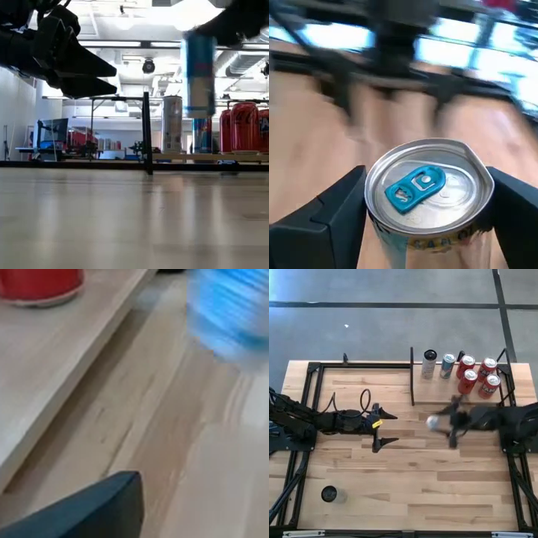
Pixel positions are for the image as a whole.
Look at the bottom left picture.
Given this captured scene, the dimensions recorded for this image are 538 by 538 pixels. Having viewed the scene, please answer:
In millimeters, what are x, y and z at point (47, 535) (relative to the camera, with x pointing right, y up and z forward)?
(-11, -18, 83)

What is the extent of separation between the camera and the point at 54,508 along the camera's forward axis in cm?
9.4

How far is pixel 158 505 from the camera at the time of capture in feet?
1.029

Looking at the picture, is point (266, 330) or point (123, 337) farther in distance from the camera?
point (123, 337)

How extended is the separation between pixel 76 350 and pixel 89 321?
0.038 metres

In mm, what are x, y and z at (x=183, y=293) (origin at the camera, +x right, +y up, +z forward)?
(48, 107, 538)

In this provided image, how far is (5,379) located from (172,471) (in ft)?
0.380

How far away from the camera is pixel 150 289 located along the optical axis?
555 mm

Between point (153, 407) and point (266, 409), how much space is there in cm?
7.8

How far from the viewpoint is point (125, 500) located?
0.102 meters

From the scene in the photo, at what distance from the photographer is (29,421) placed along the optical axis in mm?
327

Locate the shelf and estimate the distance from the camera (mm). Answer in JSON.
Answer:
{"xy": [9, 382], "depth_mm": 361}

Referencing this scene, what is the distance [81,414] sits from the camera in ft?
1.304

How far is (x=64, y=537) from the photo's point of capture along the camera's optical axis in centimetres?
8.4

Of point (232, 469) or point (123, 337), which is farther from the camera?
point (123, 337)

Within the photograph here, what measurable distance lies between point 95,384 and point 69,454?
8.0cm

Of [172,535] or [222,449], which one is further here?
[222,449]

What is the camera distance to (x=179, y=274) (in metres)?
0.574
